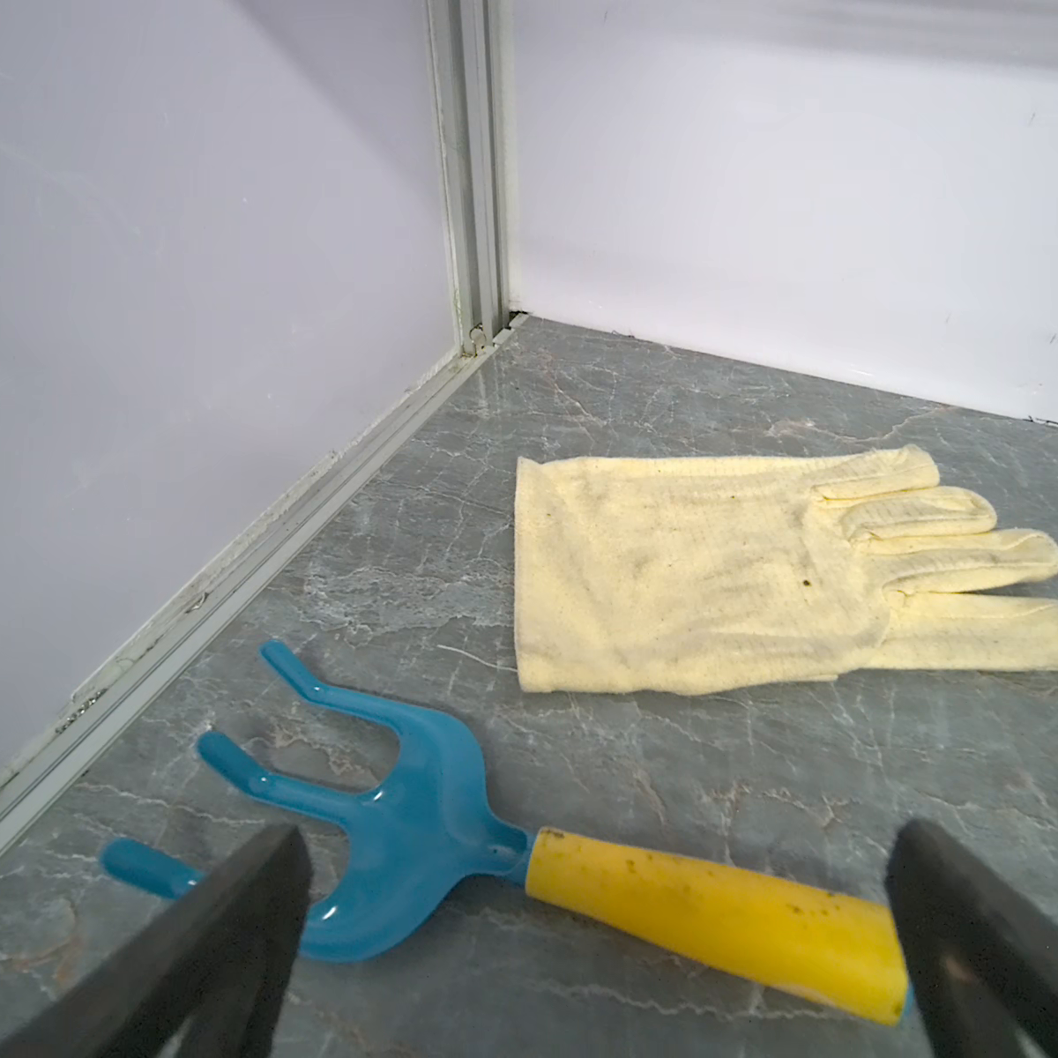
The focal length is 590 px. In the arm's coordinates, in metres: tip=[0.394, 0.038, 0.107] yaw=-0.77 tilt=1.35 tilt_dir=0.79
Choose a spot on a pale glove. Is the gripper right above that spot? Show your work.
Pale glove: at (740, 587)
Spot straight below the gripper: (562, 1025)
Gap right in the picture ≈ 0.073 m
Gap up in the picture ≈ 0.140 m
Picture right, in the arm's axes = (cos(yaw), sin(yaw)) = (cos(-0.77), sin(-0.77)) = (0.718, -0.696)
Picture up, in the arm's axes = (-sin(yaw), cos(yaw)) = (0.696, 0.718)
Move = gap right · picture right + gap up · picture up = 0.073 · (0.718, -0.696) + 0.140 · (0.696, 0.718) = (0.150, 0.050) m
Target = tip + move = (0.394, 0.038) + (0.150, 0.050) = (0.544, 0.088) m
Length of the move = √(0.150² + 0.050²) = 0.158 m
Lined up (within 0.02 m)? 0.158 ≥ 0.02, so no
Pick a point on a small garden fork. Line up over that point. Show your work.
Small garden fork: at (411, 824)
Spot straight below the gripper: (562, 1025)
Gap right in the picture ≈ -0.047 m
Gap up in the picture ≈ 0.042 m
Picture right, in the arm's axes = (cos(yaw), sin(yaw)) = (cos(-0.77), sin(-0.77)) = (0.718, -0.696)
Picture up, in the arm's axes = (-sin(yaw), cos(yaw)) = (0.696, 0.718)
Move = gap right · picture right + gap up · picture up = -0.047 · (0.718, -0.696) + 0.042 · (0.696, 0.718) = (-0.005, 0.063) m
Target = tip + move = (0.394, 0.038) + (-0.005, 0.063) = (0.389, 0.101) m
Length of the move = √((-0.005)² + 0.063²) = 0.063 m
Lined up already (within 0.02 m)? 0.063 ≥ 0.02, so no
